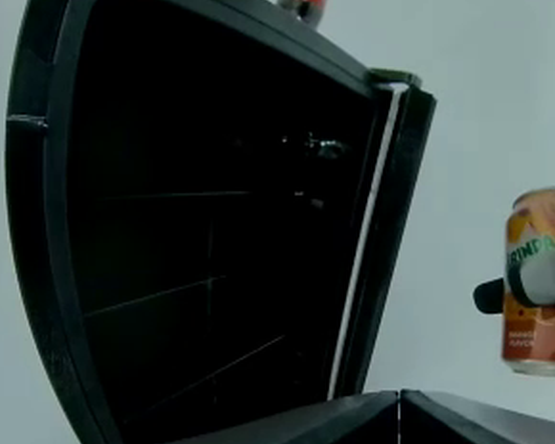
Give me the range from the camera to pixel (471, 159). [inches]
approx. 23.3 inches

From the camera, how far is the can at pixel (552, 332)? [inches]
approx. 3.6 inches

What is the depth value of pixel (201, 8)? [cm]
approx. 18.4 centimeters

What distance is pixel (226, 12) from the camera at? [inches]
approx. 7.7 inches

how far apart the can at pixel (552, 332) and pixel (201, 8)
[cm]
approx. 28.7 centimeters

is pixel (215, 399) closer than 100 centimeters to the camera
yes

